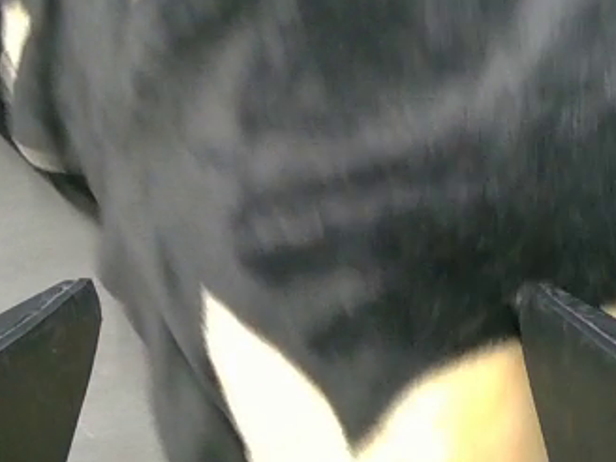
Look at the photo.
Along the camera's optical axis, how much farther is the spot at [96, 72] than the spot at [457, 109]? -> 11.2 cm
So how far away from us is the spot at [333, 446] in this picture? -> 16.1 cm
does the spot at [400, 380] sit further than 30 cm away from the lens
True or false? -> false
